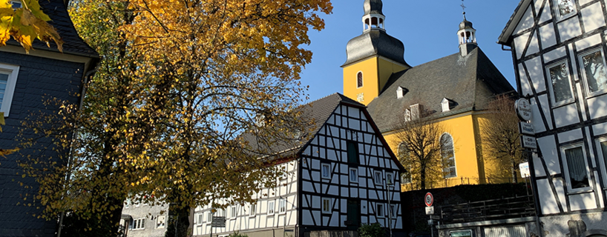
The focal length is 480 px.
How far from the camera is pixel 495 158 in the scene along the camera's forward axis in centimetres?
3487

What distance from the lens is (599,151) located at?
13.7 metres

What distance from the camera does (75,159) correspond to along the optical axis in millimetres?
13126

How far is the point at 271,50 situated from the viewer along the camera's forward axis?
48.7ft

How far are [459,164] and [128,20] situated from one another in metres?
27.6

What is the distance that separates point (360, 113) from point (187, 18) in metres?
17.0

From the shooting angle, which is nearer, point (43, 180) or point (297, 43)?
point (43, 180)

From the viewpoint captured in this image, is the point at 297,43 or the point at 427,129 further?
the point at 427,129

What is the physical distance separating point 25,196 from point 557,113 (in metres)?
15.6

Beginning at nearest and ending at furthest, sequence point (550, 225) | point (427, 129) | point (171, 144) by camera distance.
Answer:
1. point (171, 144)
2. point (550, 225)
3. point (427, 129)

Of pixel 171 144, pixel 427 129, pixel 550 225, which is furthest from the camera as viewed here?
pixel 427 129

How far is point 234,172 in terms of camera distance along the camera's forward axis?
12.6m

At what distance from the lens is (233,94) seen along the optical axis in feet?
43.2

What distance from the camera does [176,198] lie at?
12663 mm

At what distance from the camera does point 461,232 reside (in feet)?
57.9

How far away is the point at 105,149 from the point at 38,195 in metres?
2.41

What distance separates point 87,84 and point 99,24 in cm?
489

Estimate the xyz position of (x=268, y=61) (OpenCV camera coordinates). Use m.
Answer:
(-1.07, -1.75, 14.67)

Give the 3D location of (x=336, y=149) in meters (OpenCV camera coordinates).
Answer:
(1.83, 1.75, 26.56)

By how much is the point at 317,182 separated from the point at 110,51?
483 inches

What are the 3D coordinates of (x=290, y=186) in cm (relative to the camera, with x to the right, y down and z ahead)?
(-67, 353, 2499)

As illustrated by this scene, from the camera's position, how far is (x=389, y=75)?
5217 cm

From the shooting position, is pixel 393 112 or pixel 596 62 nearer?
pixel 596 62
